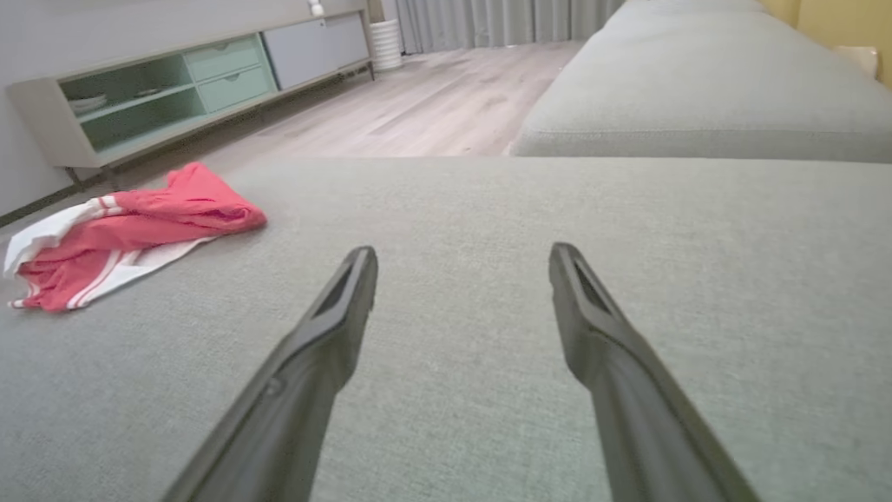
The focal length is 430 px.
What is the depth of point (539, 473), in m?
0.18
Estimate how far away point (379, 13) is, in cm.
353.0
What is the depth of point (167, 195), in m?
0.40
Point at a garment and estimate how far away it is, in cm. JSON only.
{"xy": [119, 235], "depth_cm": 38.8}
